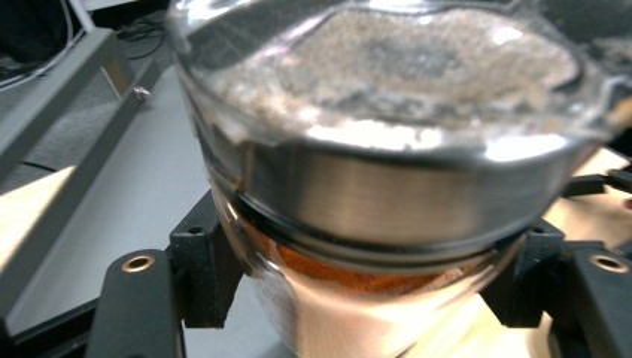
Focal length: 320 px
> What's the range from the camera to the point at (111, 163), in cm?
~38.6 cm
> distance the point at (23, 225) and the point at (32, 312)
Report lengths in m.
~0.116 m
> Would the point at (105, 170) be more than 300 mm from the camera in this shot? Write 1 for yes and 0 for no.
1
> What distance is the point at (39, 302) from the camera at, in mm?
~278 mm
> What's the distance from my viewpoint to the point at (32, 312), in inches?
~10.7 in
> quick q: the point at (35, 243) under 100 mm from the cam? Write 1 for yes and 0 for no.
0
